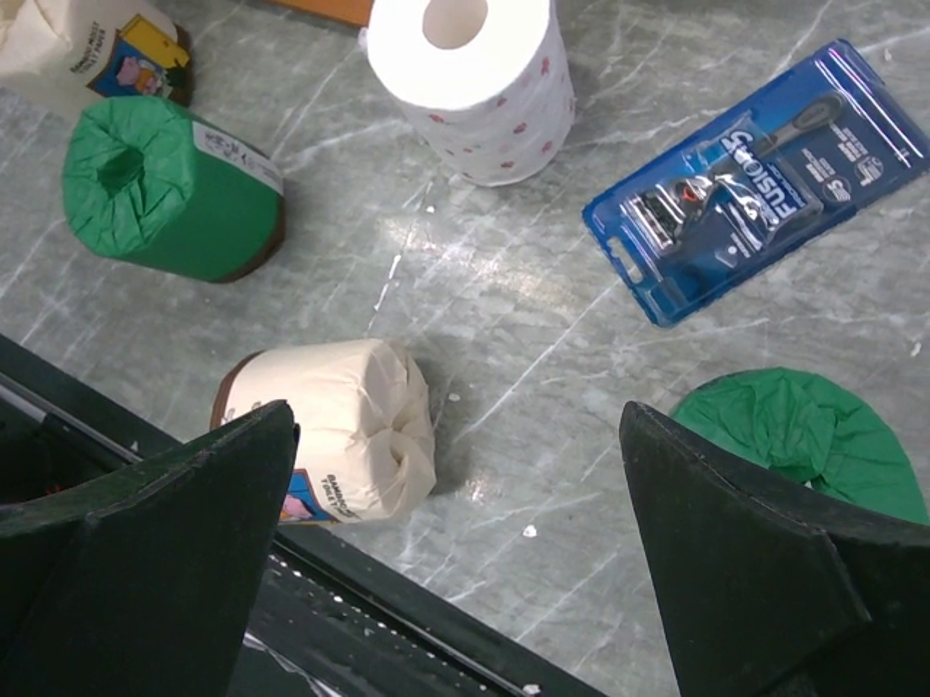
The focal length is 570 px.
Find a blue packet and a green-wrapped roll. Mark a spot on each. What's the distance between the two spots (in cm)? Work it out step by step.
Blue packet: at (821, 144), depth ≈ 36.1 cm
Green-wrapped roll: at (169, 195), depth ≈ 36.2 cm
Difference in the image plane ≈ 41.8 cm
Depth difference = 36.2 - 36.1 = 0.1 cm
Total distance = √(difference in the image plane² + depth difference²) = √(41.8² + 0.1²) = 41.8 cm
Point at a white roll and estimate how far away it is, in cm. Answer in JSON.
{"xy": [472, 68], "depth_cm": 30.8}
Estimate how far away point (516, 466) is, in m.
0.398
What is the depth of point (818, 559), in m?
0.062
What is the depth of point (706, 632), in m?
0.093
